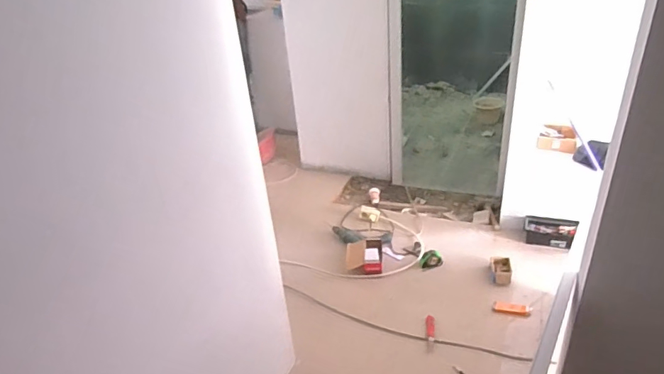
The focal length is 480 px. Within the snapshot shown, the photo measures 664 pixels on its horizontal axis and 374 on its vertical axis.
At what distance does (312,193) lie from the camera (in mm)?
2311

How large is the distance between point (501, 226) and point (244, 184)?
119.9 centimetres

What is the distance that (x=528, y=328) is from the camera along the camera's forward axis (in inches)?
60.46

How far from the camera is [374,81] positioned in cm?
218.4

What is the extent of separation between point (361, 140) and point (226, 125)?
122.4 cm

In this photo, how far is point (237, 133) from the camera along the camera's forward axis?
1.17m

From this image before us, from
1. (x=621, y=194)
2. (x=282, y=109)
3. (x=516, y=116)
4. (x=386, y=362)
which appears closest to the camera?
(x=621, y=194)

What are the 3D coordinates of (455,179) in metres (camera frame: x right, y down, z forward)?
(0.626, -0.039, 2.378)

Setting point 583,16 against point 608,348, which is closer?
point 608,348

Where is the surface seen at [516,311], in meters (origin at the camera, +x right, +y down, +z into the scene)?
(0.636, 0.428, 1.583)

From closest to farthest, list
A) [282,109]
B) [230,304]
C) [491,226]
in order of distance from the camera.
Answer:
[230,304] → [491,226] → [282,109]

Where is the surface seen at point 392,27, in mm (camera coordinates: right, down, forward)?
(266, -685, 2096)

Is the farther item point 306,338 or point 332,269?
point 332,269

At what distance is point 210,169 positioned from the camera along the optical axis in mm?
1132

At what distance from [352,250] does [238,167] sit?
2.616 feet

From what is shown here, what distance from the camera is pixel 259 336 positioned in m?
1.37

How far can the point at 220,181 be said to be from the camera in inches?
45.83

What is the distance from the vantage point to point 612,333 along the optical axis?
0.93m

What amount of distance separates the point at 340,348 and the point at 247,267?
48.9 centimetres

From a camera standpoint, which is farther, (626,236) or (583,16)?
(583,16)

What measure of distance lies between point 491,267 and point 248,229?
0.95m

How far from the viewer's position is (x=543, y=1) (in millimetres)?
1605

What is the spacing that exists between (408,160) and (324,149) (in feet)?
1.51
